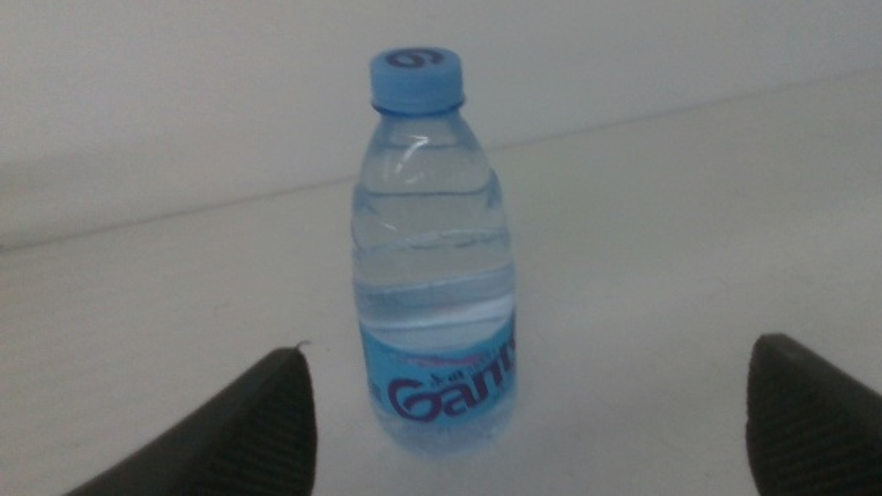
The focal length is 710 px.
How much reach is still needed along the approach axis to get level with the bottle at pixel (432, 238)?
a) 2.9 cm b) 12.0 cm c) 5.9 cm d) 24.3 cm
b)
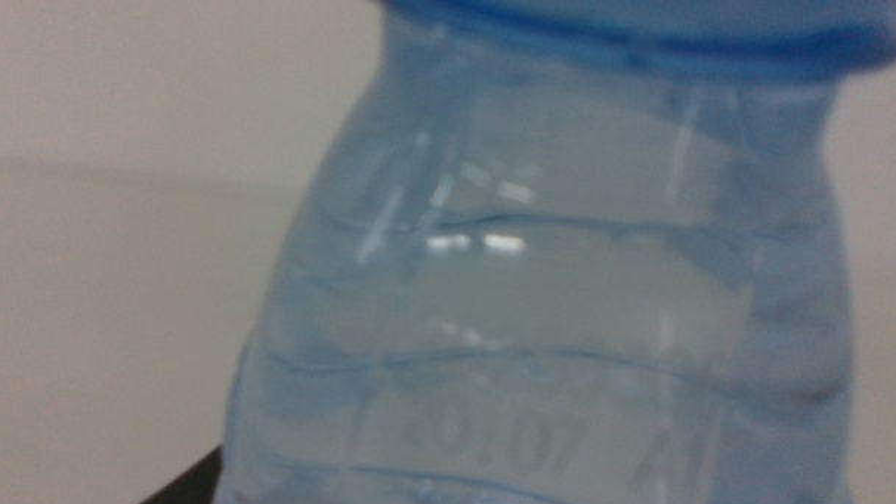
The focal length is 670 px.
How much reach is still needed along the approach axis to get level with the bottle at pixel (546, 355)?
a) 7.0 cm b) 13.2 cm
b)
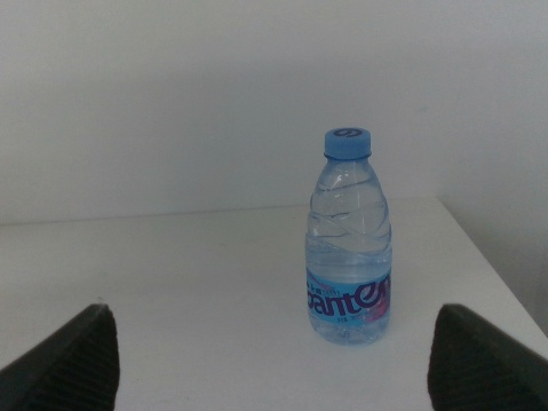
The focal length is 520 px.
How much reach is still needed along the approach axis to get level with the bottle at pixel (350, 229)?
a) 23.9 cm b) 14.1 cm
a)
